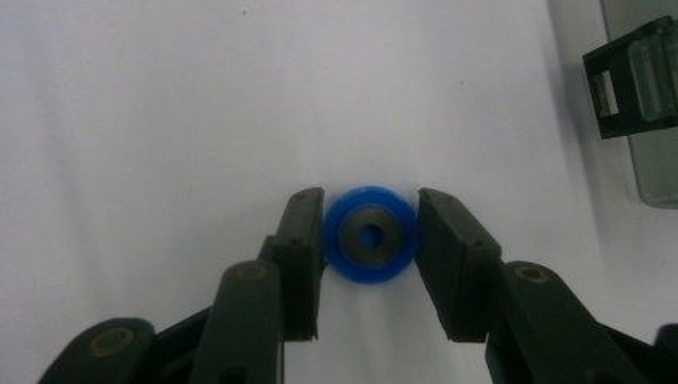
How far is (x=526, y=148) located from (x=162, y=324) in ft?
0.42

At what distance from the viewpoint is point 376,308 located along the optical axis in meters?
0.11

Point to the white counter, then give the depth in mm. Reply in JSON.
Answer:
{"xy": [160, 120], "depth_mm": 107}

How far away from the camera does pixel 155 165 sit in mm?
107

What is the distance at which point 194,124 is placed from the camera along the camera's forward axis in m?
0.11

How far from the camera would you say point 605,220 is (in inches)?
4.49

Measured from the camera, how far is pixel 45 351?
109 millimetres

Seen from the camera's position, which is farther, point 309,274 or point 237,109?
point 237,109

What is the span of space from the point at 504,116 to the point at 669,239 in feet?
0.23

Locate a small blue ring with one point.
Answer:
(370, 234)

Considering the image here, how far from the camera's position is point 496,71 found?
0.361ft

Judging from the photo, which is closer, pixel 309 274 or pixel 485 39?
pixel 309 274

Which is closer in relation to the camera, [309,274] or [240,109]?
[309,274]

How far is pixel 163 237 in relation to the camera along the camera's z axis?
0.11m

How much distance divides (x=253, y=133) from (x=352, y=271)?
0.171ft

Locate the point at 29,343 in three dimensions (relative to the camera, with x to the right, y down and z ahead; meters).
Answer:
(-0.097, 0.047, 0.108)

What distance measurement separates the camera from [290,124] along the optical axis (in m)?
0.11

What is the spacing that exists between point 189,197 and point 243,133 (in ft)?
0.09

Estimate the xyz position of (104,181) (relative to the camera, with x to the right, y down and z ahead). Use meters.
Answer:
(-0.072, -0.003, 0.107)
